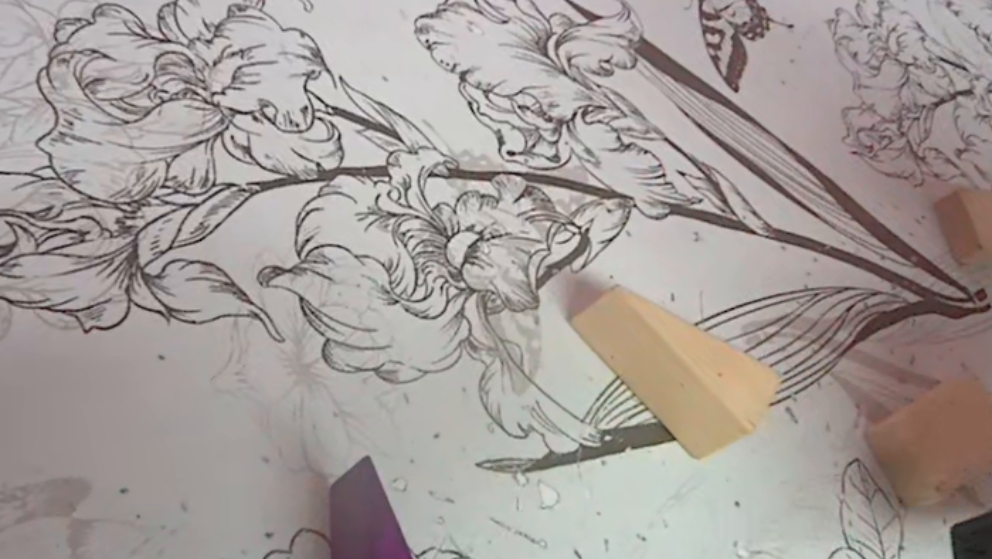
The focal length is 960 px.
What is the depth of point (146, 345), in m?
0.25
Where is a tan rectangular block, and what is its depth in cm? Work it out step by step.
Pixel: (682, 372)
Endpoints: (616, 290), (749, 432)
Span in the image = √((749 − 616)² + (432 − 290)²) = 195 px
True span ≈ 5.7 cm
Depth = focal length × true span ÷ span in the image = 960 × 5.7 ÷ 195 = 28.1 cm
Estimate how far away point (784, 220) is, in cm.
38.7
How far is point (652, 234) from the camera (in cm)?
35.1
